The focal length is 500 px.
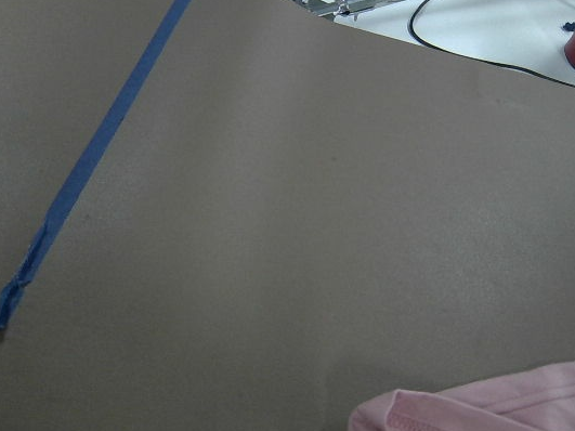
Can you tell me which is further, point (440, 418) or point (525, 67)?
point (525, 67)

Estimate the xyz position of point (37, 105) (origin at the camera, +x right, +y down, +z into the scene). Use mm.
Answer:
(-134, -59, 270)

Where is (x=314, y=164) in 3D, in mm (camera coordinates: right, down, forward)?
(15, -28, 274)

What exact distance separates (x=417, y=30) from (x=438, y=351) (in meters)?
0.389

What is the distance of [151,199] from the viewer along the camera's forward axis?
248 millimetres

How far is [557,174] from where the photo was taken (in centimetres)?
29.3

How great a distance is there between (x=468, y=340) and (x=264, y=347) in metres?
0.094

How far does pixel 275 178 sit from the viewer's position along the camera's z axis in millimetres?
265

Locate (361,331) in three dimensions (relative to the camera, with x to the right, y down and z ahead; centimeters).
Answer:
(3.3, 5.2, 22.6)

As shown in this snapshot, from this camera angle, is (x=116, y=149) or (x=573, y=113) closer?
(x=116, y=149)

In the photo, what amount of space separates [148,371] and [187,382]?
1.6 cm

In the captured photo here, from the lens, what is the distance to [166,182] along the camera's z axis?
255 millimetres

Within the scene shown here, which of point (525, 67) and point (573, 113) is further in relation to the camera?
point (525, 67)

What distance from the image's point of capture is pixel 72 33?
0.992ft

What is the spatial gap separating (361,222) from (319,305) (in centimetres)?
5.2

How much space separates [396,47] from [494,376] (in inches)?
8.48

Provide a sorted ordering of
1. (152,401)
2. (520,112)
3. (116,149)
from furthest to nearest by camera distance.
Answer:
(520,112) > (116,149) > (152,401)

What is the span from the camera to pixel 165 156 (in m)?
0.263

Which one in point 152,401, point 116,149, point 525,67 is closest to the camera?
point 152,401

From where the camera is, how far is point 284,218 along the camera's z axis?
252 mm

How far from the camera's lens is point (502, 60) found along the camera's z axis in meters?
0.510

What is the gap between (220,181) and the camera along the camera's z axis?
259 millimetres

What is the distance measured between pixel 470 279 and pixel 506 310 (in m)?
0.021
